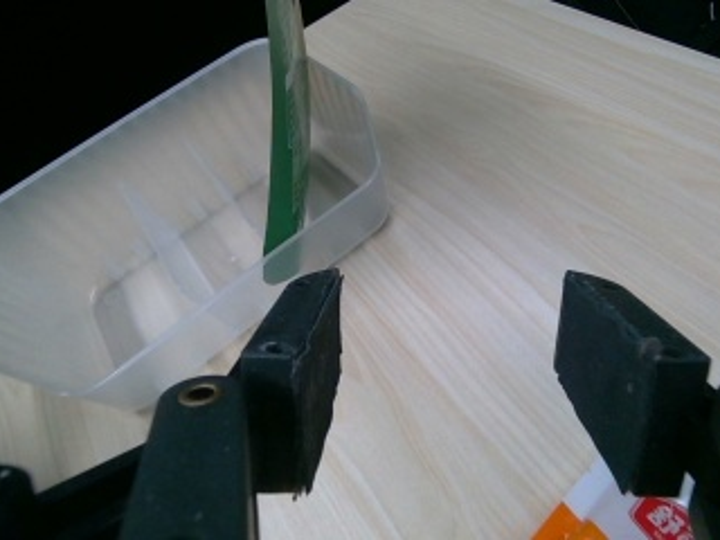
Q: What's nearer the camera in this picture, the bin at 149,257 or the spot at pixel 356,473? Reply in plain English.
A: The closer one is the spot at pixel 356,473.
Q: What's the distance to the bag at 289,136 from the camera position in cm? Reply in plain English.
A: Depth: 25 centimetres.
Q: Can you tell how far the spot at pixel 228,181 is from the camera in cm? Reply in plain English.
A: 40 centimetres or so.
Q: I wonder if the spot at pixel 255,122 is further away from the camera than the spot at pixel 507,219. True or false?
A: True
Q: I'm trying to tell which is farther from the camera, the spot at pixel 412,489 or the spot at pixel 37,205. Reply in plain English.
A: My answer is the spot at pixel 37,205.
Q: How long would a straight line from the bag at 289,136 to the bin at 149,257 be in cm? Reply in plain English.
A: Around 20 centimetres, point to point.
